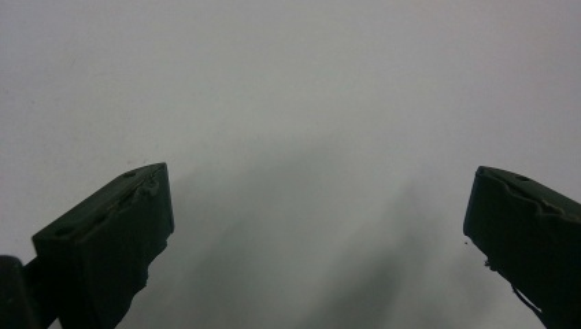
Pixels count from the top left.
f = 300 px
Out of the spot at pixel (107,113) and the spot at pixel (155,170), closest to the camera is the spot at pixel (155,170).
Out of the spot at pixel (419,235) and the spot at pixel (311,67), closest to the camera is the spot at pixel (419,235).
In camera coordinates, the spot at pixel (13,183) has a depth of 12.0 cm.
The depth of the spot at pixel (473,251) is 11.9 cm.
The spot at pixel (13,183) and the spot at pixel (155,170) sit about 8.8 cm from each other.
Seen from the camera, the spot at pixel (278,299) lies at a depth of 10.6 cm.
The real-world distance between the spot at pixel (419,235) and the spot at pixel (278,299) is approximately 6.2 cm.
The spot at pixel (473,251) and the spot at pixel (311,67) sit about 11.7 cm from each other.
